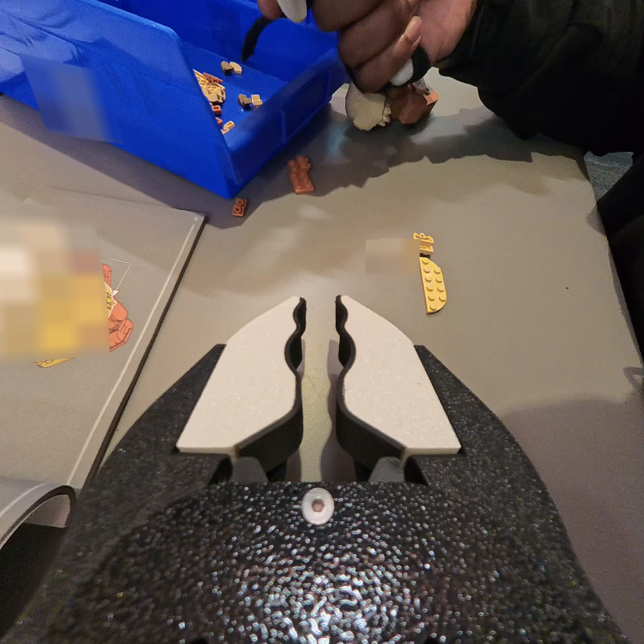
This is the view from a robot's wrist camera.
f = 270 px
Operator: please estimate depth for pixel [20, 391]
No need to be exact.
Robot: Looking through the camera, pixel [20, 391] is about 14cm away.
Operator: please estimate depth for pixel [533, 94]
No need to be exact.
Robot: Looking through the camera, pixel [533, 94] is about 25cm away.
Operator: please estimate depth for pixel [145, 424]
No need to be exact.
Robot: Looking through the camera, pixel [145, 424] is about 7cm away.
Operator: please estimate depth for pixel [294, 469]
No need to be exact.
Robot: Looking through the camera, pixel [294, 469] is about 14cm away.
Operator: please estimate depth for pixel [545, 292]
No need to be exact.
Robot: Looking through the camera, pixel [545, 292] is about 21cm away.
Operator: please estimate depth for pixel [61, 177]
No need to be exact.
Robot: Looking through the camera, pixel [61, 177] is about 21cm away.
